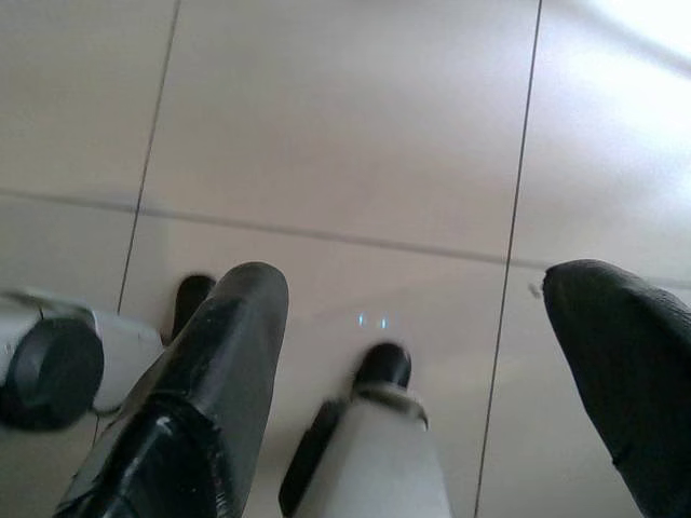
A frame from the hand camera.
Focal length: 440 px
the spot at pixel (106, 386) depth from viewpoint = 40.5 centimeters.
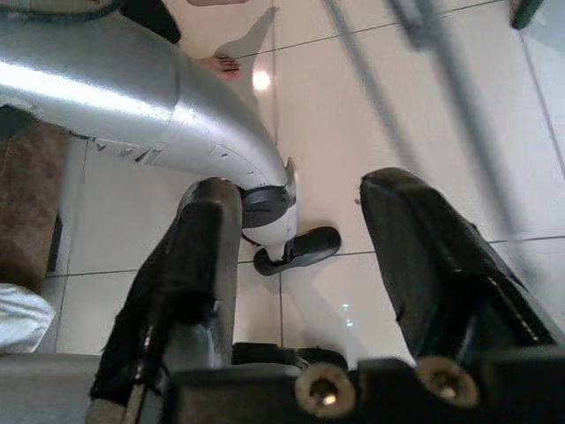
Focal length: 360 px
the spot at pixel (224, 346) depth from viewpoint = 8.2 centimeters.
